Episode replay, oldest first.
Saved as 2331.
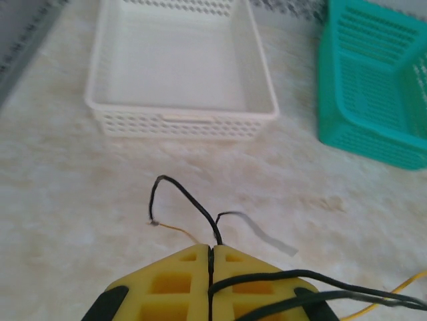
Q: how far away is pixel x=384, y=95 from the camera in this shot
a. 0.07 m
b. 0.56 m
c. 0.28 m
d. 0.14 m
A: b.
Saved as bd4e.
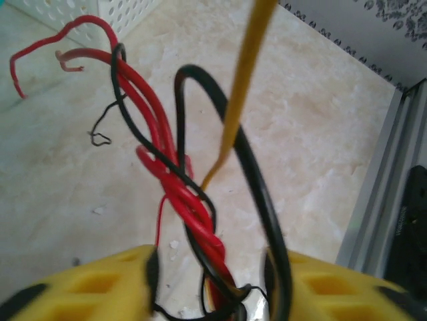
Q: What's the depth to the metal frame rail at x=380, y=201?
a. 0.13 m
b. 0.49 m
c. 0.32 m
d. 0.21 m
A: c.
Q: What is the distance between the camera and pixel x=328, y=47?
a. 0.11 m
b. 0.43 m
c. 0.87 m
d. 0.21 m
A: b.
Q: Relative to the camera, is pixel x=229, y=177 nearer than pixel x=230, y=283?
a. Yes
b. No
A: b.
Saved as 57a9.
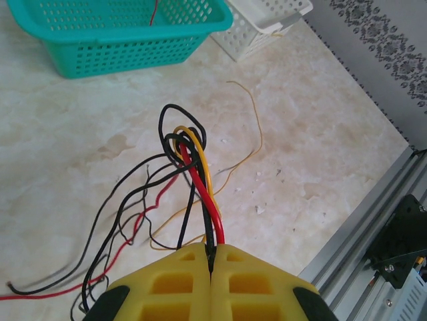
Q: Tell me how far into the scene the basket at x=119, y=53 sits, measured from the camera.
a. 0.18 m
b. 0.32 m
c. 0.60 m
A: b.
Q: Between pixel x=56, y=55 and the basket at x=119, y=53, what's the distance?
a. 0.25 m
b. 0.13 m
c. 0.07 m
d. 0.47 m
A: c.
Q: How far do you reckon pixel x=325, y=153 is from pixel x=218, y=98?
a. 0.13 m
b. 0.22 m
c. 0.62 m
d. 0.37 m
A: b.
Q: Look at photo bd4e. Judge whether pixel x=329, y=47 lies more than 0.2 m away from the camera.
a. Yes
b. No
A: a.
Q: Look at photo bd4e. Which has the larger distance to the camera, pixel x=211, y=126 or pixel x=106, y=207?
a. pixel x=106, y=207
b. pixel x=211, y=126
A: b.
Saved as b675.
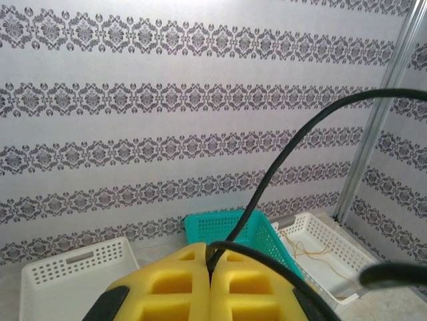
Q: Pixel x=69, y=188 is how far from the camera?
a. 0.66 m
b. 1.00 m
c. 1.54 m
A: a.
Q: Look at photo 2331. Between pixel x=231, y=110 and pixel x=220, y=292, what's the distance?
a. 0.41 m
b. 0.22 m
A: a.
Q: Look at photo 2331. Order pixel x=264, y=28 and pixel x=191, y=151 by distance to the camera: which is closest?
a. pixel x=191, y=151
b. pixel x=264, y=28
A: a.
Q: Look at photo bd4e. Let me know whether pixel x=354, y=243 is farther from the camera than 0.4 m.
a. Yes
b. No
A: b.
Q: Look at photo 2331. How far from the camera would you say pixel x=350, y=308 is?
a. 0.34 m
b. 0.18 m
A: a.
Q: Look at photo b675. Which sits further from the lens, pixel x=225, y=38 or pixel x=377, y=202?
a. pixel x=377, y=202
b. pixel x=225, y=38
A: a.
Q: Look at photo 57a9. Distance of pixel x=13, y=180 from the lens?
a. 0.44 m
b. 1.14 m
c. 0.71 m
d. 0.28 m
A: d.
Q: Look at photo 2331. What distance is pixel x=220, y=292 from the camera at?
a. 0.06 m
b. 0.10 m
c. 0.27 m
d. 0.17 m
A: a.
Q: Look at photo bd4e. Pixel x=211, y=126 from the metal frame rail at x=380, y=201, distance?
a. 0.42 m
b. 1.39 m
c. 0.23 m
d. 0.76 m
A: c.
